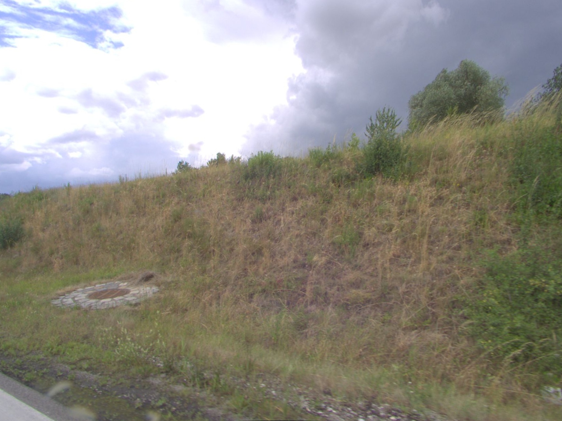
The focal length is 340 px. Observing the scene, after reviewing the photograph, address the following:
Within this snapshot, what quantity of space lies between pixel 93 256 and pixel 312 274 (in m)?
7.35

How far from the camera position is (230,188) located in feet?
37.4

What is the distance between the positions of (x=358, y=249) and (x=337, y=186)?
256cm

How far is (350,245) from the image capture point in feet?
23.1

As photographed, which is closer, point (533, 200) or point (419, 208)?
point (533, 200)

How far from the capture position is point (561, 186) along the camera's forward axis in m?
6.07

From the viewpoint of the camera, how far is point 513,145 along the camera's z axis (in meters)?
8.19

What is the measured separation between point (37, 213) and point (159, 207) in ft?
30.6

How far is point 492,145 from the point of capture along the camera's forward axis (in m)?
8.56

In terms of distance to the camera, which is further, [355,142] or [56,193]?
[56,193]

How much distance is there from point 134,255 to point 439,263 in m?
7.75

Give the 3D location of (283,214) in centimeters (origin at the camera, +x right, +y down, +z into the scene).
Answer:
(6, 11, 888)

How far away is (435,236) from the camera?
260 inches

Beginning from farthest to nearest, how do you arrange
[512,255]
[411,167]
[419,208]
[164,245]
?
[164,245], [411,167], [419,208], [512,255]

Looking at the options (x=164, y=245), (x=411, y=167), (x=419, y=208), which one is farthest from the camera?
(x=164, y=245)

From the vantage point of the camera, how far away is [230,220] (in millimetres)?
9577

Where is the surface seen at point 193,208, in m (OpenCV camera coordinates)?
(-2.91, -0.08, 11.43)

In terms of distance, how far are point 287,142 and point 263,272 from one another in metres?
4.84

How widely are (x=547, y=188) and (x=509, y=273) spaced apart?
2.64 meters

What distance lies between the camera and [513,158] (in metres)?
7.81

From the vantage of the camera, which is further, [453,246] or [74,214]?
[74,214]

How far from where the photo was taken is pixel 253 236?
8635 millimetres

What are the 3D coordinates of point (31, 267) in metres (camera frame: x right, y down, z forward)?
(-8.14, 1.79, 11.15)
